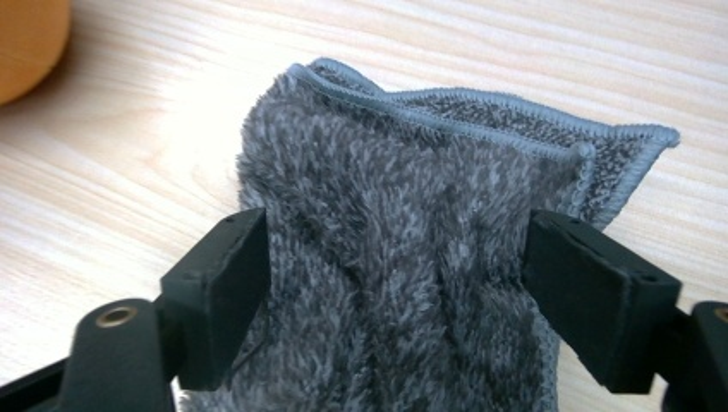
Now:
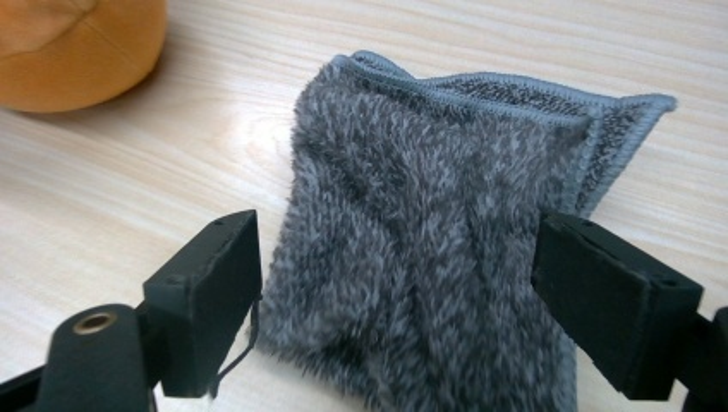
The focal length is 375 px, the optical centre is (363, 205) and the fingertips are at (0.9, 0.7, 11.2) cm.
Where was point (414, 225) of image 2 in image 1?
[374, 283]
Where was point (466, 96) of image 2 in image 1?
[440, 118]
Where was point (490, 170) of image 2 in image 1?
[465, 210]
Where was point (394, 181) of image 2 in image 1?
[353, 223]
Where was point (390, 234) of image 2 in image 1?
[350, 282]
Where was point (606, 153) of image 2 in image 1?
[598, 195]
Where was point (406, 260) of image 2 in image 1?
[365, 318]
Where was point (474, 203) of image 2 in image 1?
[446, 251]
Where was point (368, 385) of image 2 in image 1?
out of view
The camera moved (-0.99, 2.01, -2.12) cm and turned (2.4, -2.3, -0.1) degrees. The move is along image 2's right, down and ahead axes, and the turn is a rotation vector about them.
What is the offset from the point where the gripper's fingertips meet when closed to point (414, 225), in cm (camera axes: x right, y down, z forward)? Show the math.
In image 1: (374, 283)
Lens distortion: small
Corrected for the turn = (374, 283) rotated by (-2.4, 2.3, 0.1) degrees = (389, 300)
Shift in y = 300 - 225 = 75 px
Pixels from centre = 300 - 205 = 95 px
Depth = (focal length * move down - pixels from centre * move ahead) / shift = (375 * 2.01 - 95 * (-2.12)) / 75 = (753.75 - (-201.4)) / 75 = 955.15 / 75 = 12.7 cm
Right of the camera = (x - centre x) * depth / focal length = (414 - 363) * 12.7 / 375 = 1.7 cm
Down from the camera = (y - centre y) * depth / focal length = (225 - 205) * 12.7 / 375 = 0.7 cm
Offset = (right, down, depth) - fingertips = (1.7, 0.7, 12.7) - (0.9, 0.7, 11.2) = (0.8, 0.0, 1.5) cm
Would closing now pinch that exact spot? maybe
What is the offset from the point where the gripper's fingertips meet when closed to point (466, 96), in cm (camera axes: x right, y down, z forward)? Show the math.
In image 1: (440, 118)
Lens distortion: small
Corrected for the turn = (440, 118) rotated by (-2.4, 2.3, 0.1) degrees = (455, 134)
Shift in y = 134 - 96 = 38 px
Pixels from centre = 134 - 205 = -71 px
Depth = (focal length * move down - pixels from centre * move ahead) / shift = (375 * 2.01 - (-71) * (-2.12)) / 38 = (753.75 - 150.52) / 38 = 603.23 / 38 = 15.9 cm
Right of the camera = (x - centre x) * depth / focal length = (466 - 363) * 15.9 / 375 = 4.4 cm
Down from the camera = (y - centre y) * depth / focal length = (96 - 205) * 15.9 / 375 = -4.6 cm
Offset = (right, down, depth) - fingertips = (4.4, -4.6, 15.9) - (0.9, 0.7, 11.2) = (3.5, -5.3, 4.7) cm
Would closing now pinch that exact spot? no
